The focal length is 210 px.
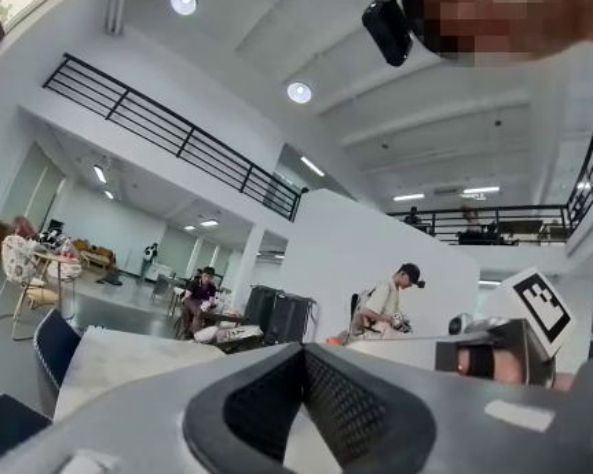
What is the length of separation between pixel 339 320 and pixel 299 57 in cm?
576.3

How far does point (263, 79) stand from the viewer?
15.249ft

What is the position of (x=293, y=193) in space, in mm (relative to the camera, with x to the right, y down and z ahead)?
(-77, -1150, 5433)

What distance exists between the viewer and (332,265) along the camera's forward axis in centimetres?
382.9

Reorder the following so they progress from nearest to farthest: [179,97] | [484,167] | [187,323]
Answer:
[187,323] → [179,97] → [484,167]

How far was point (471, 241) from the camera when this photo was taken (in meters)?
3.637

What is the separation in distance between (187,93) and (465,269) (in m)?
5.896

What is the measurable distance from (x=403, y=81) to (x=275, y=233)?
15.717 feet

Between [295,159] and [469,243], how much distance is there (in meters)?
5.704

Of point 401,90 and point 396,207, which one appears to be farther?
point 396,207

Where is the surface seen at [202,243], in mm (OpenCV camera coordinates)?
(-3920, 246, 8328)

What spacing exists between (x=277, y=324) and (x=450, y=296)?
8.637 ft

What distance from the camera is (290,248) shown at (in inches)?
188.96

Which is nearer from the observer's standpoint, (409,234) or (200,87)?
(409,234)

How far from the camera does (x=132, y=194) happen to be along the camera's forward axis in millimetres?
5406

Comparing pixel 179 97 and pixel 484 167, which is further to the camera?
pixel 484 167

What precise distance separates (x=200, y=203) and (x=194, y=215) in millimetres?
1334

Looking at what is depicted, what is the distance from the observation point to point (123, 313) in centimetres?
291.0

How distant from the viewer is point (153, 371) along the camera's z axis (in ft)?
1.819

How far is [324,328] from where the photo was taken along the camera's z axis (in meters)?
3.426

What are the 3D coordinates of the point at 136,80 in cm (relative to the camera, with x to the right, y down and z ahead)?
(-313.5, -306.9, 294.8)

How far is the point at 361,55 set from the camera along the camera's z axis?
3701 millimetres

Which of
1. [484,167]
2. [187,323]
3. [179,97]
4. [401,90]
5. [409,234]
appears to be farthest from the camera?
[484,167]
